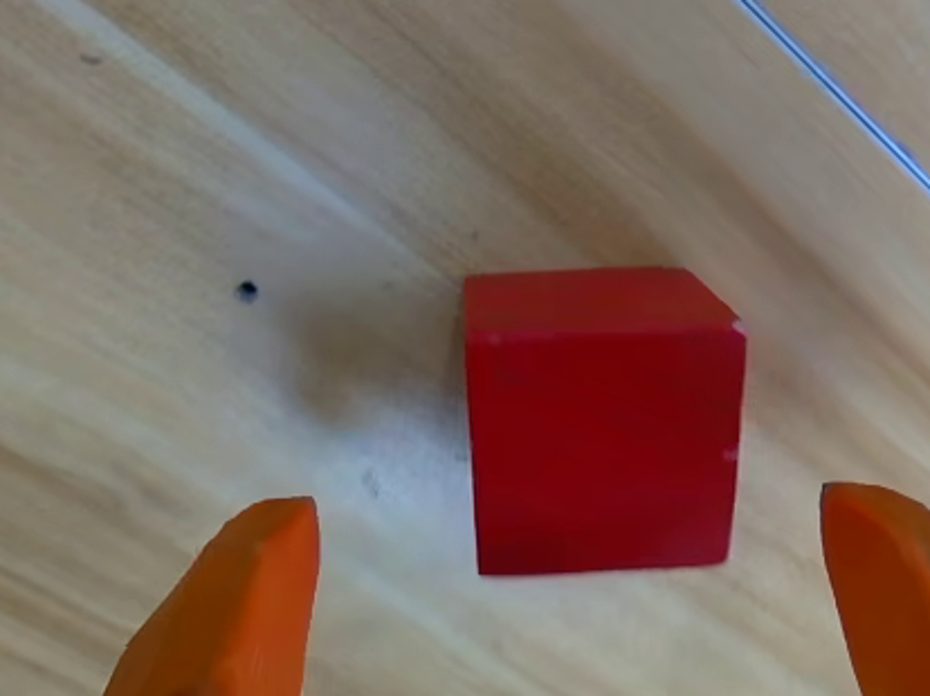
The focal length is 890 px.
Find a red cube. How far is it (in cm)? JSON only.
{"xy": [605, 371], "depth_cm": 12.5}
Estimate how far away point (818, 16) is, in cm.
14.3
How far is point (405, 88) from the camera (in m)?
0.145
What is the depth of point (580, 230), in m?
0.156
